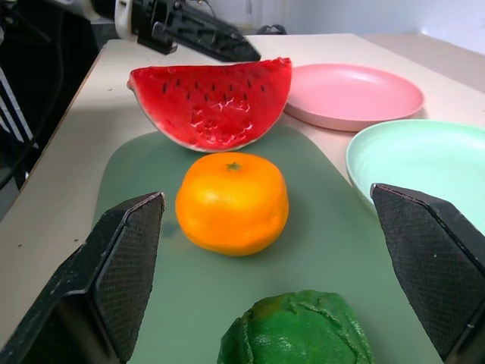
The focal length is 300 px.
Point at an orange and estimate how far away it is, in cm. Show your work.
Location: (231, 202)
Edge pixels: (176, 203), (288, 203)
Span in pixels = 288 - 176 = 112 px
Physical span ≈ 6.8 cm
Depth = focal length × physical span / span in pixels = 300 × 6.8 / 112 = 18.2 cm
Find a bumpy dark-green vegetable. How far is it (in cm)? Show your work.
Location: (305, 326)
Edge pixels: (230, 327), (360, 327)
Span in pixels = 360 - 230 = 130 px
Physical span ≈ 5.2 cm
Depth = focal length × physical span / span in pixels = 300 × 5.2 / 130 = 12.0 cm
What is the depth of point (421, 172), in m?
0.273
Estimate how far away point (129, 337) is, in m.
0.070
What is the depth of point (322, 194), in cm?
25.1
